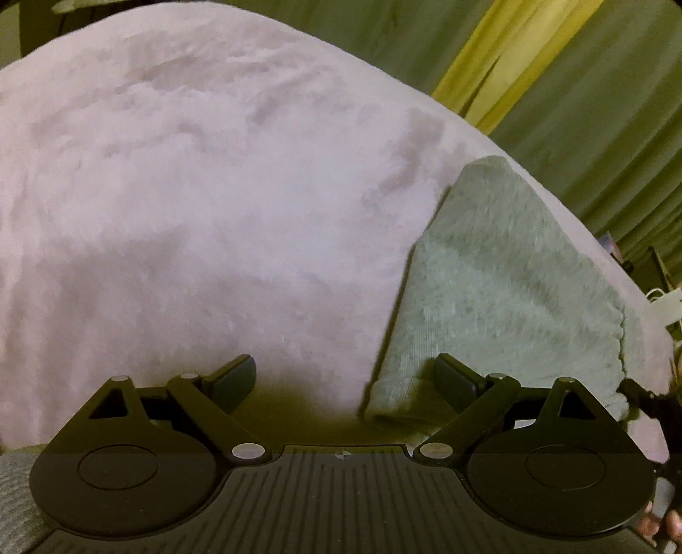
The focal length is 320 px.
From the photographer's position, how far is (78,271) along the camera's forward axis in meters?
0.117

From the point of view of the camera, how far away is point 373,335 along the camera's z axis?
0.186 metres

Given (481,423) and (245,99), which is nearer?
(481,423)

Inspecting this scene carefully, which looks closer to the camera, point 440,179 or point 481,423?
point 481,423

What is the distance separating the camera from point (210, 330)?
5.70 inches

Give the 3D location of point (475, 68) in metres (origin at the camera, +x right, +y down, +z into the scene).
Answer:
(0.433, -0.738, 0.836)

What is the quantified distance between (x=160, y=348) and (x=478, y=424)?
133 mm

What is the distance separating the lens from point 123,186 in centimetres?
16.2

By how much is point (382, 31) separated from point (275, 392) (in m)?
1.182

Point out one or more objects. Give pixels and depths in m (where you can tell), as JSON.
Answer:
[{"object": "grey knit pants", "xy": [507, 281]}, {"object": "yellow strip", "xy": [498, 64], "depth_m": 0.786}, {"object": "pink plush blanket", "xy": [192, 191], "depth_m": 0.194}]

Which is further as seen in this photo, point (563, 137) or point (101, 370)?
point (563, 137)

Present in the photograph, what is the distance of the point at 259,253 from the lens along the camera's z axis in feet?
0.618

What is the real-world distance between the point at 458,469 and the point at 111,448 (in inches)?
3.06

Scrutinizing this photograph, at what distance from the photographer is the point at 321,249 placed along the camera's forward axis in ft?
0.702

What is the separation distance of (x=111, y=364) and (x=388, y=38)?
1197 millimetres

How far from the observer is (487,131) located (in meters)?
1.005

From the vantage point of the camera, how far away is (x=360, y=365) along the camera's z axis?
0.171 m

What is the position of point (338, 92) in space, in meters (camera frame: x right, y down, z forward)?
(-0.011, -0.224, 0.322)
